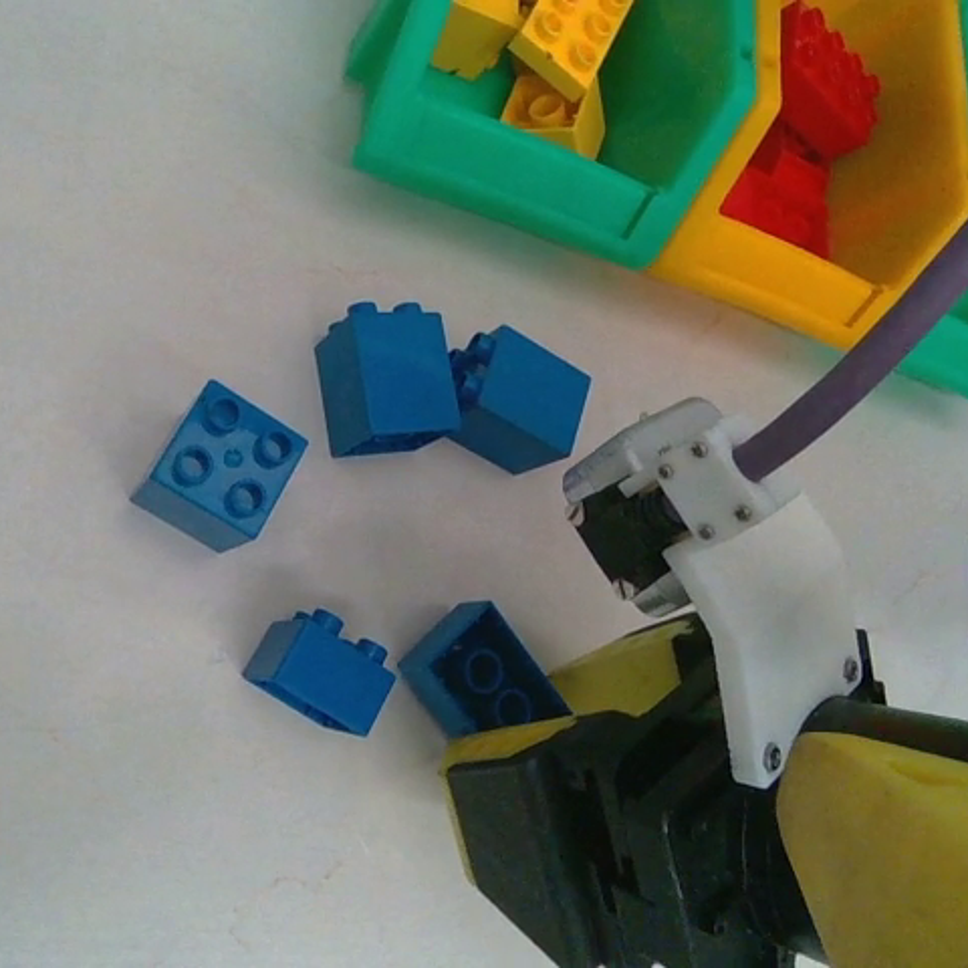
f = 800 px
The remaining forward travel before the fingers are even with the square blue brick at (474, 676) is 124 millimetres.
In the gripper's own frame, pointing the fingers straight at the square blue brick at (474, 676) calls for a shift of 29 millimetres to the right and 86 millimetres down.
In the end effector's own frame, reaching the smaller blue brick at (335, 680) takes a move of 12 millimetres to the left, 70 millimetres down and 101 millimetres forward.
